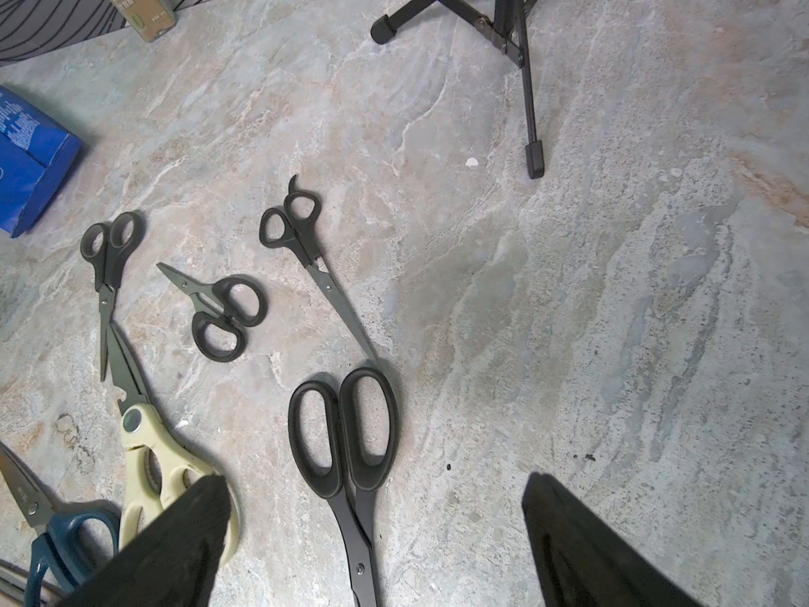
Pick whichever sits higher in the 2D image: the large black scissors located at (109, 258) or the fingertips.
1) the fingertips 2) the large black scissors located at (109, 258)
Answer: 2) the large black scissors located at (109, 258)
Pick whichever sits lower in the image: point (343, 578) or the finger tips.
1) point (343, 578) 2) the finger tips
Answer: 1) point (343, 578)
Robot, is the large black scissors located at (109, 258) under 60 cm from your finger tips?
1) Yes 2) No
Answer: 1) Yes
